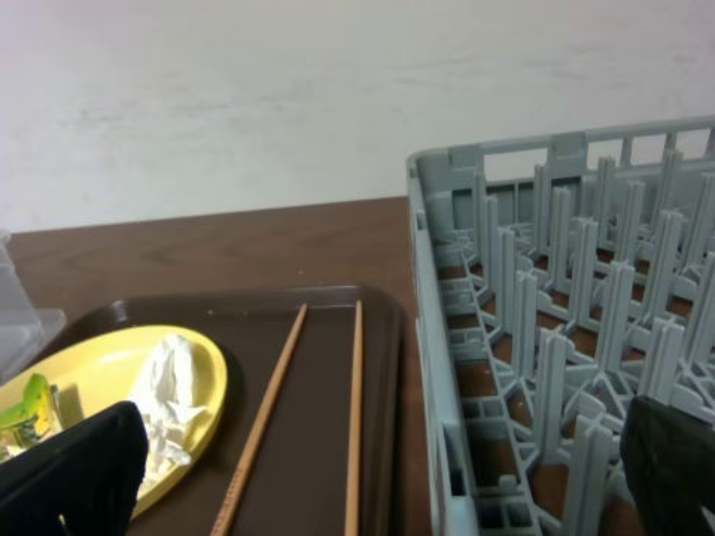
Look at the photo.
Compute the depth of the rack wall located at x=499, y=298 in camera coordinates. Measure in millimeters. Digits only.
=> 344
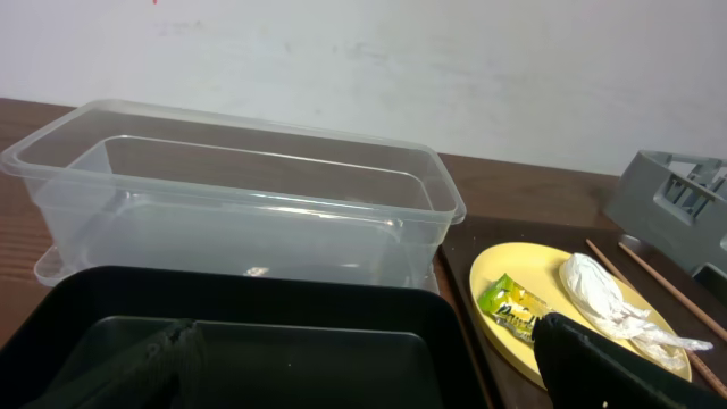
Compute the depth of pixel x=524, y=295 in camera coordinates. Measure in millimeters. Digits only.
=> 326
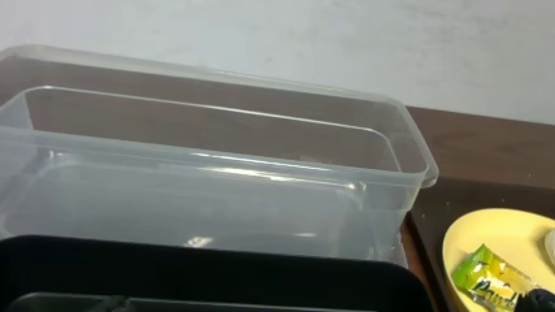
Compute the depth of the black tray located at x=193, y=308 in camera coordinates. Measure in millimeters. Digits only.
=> 276
